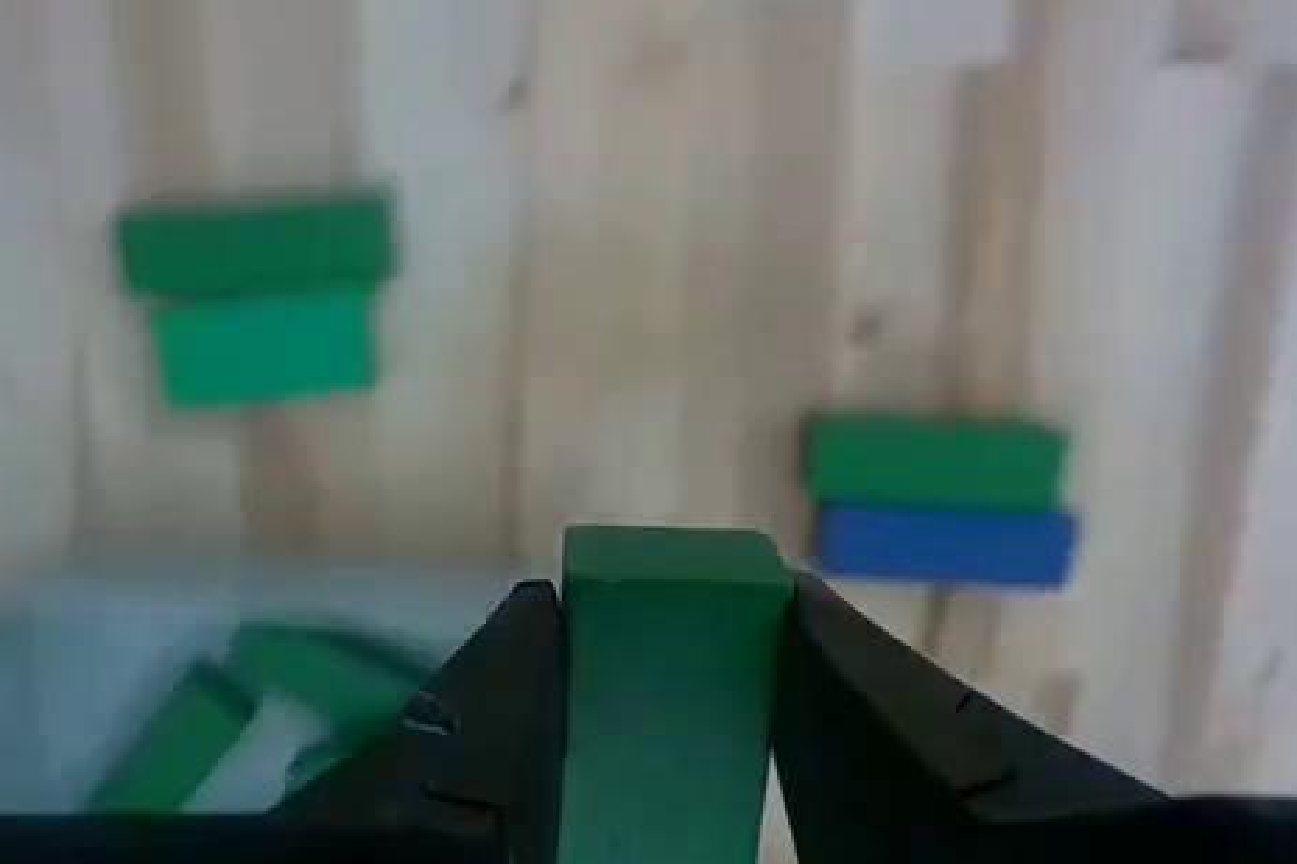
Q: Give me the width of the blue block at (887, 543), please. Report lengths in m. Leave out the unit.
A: 0.021
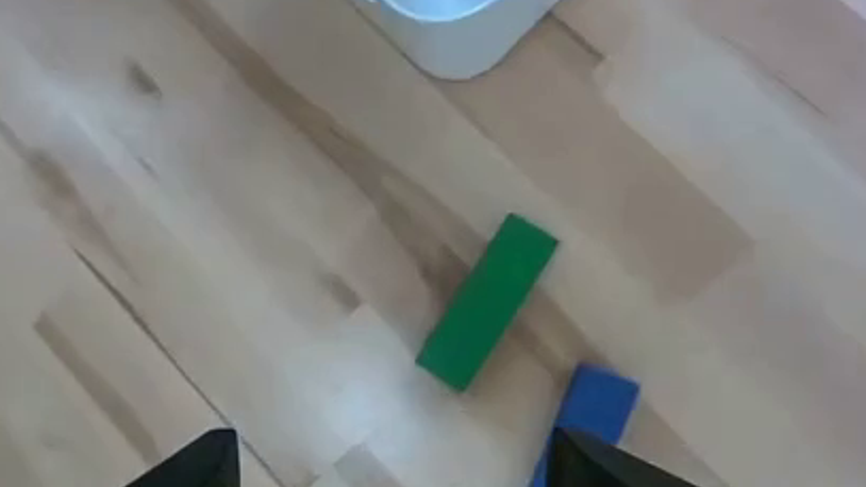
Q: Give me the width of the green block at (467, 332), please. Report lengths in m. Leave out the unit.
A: 0.024
